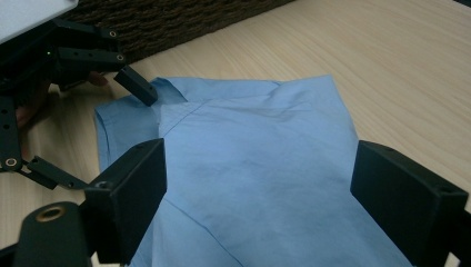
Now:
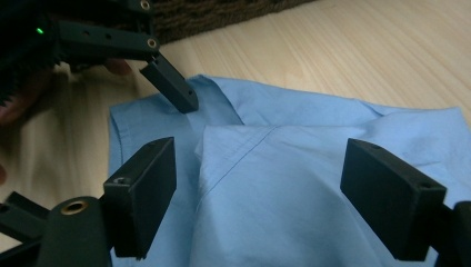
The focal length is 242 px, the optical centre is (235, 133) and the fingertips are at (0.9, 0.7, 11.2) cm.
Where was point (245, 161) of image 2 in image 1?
[187, 118]
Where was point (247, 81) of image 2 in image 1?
[191, 77]
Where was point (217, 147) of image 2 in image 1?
[169, 113]
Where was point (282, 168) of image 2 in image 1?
[211, 118]
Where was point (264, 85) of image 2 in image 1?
[204, 79]
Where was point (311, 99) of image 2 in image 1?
[237, 84]
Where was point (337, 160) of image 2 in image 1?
[250, 112]
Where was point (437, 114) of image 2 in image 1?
[314, 78]
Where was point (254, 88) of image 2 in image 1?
[196, 81]
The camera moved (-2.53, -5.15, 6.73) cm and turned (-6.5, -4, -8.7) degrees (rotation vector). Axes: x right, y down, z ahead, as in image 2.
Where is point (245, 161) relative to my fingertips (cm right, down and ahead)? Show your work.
Match in image 1: (187, 118)
Lens distortion: small
Corrected for the turn = (187, 118) rotated by (6.5, 4, 8.7) degrees = (209, 85)
Parallax in y = 85 - 161 = -76 px
Pixels from centre = 85 - 133 = -48 px
Depth = (focal length * move down - pixels from centre * move ahead) / parallax = (242 * (-5.15) - (-48) * 6.73) / (-76) = (-1246.3 - (-323.04)) / (-76) = -923.26 / (-76) = 12.1 cm
Right of the camera = (x - centre x) * depth / focal length = (245 - 235) * 12.1 / 242 = 0.5 cm
Down from the camera = (y - centre y) * depth / focal length = (161 - 133) * 12.1 / 242 = 1.4 cm
Offset = (right, down, depth) - fingertips = (0.5, 1.4, 12.1) - (0.9, 0.7, 11.2) = (-0.4, 0.7, 0.9) cm
Between the fingers? maybe
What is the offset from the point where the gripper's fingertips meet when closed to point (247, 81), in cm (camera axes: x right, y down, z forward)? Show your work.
Match in image 1: (191, 77)
Lens distortion: small
Corrected for the turn = (191, 77) rotated by (6.5, 4, 8.7) degrees = (218, 43)
Parallax in y = 43 - 81 = -38 px
Pixels from centre = 43 - 133 = -90 px
Depth = (focal length * move down - pixels from centre * move ahead) / parallax = (242 * (-5.15) - (-90) * 6.73) / (-38) = (-1246.3 - (-605.7)) / (-38) = -640.6 / (-38) = 16.9 cm
Right of the camera = (x - centre x) * depth / focal length = (247 - 235) * 16.9 / 242 = 0.8 cm
Down from the camera = (y - centre y) * depth / focal length = (81 - 133) * 16.9 / 242 = -3.6 cm
Offset = (right, down, depth) - fingertips = (0.8, -3.6, 16.9) - (0.9, 0.7, 11.2) = (-0.1, -4.3, 5.7) cm
Between the fingers? no
